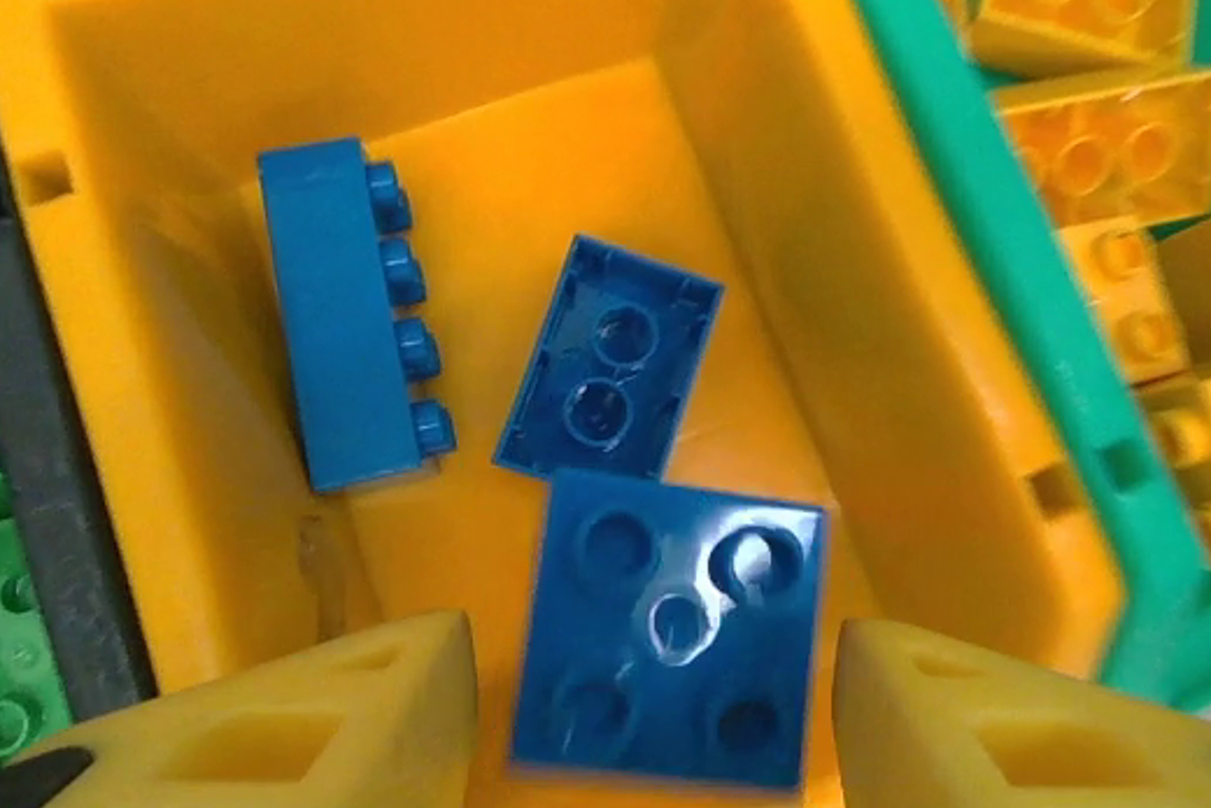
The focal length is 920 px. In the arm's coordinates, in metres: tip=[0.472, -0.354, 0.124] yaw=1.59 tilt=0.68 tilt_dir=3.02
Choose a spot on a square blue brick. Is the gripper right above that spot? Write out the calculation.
Square blue brick: pixel (669, 634)
Going straight down, the gripper lands at: (653, 657)
Offset right in the image ≈ 0.002 m
Offset up in the image ≈ 0.002 m
Image right, in the arm's axes = (cos(yaw), sin(yaw)) = (cos(1.59), sin(1.59)) = (-0.019, 1.000)
Image up, in the arm's axes = (-sin(yaw), cos(yaw)) = (-1.000, -0.019)
Move = offset right × image right + offset up × image up = 0.002 × (-0.019, 1.000) + 0.002 × (-1.000, -0.019) = (-0.002, 0.002) m
Target = tip + move = (0.472, -0.354) + (-0.002, 0.002) = (0.470, -0.352) m
Distance to move = √((-0.002)² + 0.002²) = 0.003 m
Lined up (within 0.02 m)? 0.003 < 0.02, so yes
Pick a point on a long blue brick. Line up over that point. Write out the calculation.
Long blue brick: pixel (350, 308)
Going straight down, the gripper lands at: (653, 657)
Offset right in the image ≈ -0.048 m
Offset up in the image ≈ 0.052 m
Image right, in the arm's axes = (cos(yaw), sin(yaw)) = (cos(1.59), sin(1.59)) = (-0.019, 1.000)
Image up, in the arm's axes = (-sin(yaw), cos(yaw)) = (-1.000, -0.019)
Move = offset right × image right + offset up × image up = -0.048 × (-0.019, 1.000) + 0.052 × (-1.000, -0.019) = (-0.051, -0.049) m
Target = tip + move = (0.472, -0.354) + (-0.051, -0.049) = (0.421, -0.403) m
Distance to move = √((-0.051)² + (-0.049)²) = 0.071 m
Lined up before the move (within 0.02 m)? 0.071 ≥ 0.02, so no
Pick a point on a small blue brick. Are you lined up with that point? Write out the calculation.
Small blue brick: pixel (611, 355)
Going straight down, the gripper lands at: (653, 657)
Offset right in the image ≈ 0.000 m
Offset up in the image ≈ 0.045 m
Image right, in the arm's axes = (cos(yaw), sin(yaw)) = (cos(1.59), sin(1.59)) = (-0.019, 1.000)
Image up, in the arm's axes = (-sin(yaw), cos(yaw)) = (-1.000, -0.019)
Move = offset right × image right + offset up × image up = 0.000 × (-0.019, 1.000) + 0.045 × (-1.000, -0.019) = (-0.045, -0.001) m
Target = tip + move = (0.472, -0.354) + (-0.045, -0.001) = (0.427, -0.355) m
Distance to move = √((-0.045)² + (-0.001)²) = 0.045 m
Lined up (within 0.02 m)? 0.045 ≥ 0.02, so no
